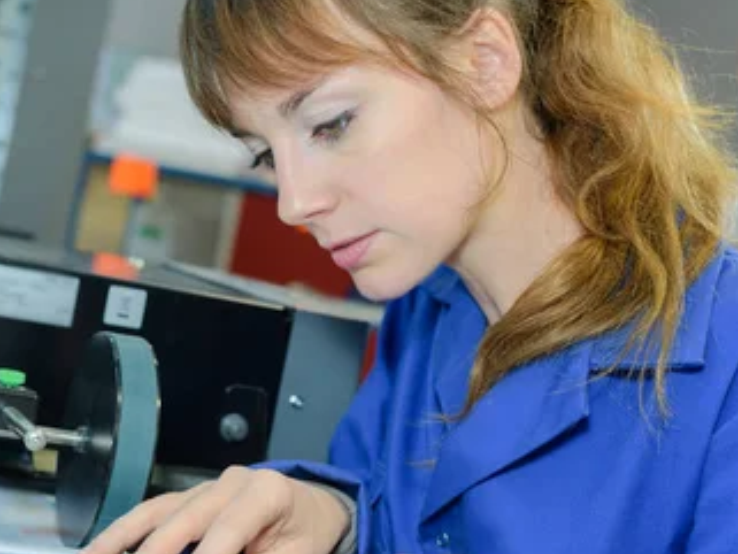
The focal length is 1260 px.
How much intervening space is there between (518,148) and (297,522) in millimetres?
331

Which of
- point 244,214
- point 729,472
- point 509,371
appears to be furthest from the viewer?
point 244,214

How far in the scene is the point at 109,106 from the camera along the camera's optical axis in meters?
5.32

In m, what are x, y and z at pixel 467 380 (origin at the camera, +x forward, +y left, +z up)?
(1.00, -0.08, -0.08)

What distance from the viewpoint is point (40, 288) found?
1013mm

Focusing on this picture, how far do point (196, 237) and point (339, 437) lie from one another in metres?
3.52

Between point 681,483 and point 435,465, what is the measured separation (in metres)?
0.19

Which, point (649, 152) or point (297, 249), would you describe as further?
point (297, 249)

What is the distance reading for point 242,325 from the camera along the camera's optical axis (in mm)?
1084

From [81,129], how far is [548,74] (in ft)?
8.25

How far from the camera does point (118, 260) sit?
137 cm

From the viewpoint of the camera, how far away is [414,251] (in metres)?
0.93

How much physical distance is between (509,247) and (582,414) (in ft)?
0.61

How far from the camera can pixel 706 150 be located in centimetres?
101

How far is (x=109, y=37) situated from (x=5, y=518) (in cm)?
521

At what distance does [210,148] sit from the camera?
4612mm

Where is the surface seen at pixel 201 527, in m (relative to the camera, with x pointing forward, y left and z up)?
(0.76, 0.10, -0.15)

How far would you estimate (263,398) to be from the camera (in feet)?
3.59

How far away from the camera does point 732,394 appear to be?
2.67 ft

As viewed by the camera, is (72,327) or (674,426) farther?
(72,327)

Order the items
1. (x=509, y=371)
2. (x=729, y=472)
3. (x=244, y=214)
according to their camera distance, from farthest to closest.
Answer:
(x=244, y=214) > (x=509, y=371) > (x=729, y=472)

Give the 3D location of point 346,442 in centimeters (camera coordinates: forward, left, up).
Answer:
(109, 2, -14)
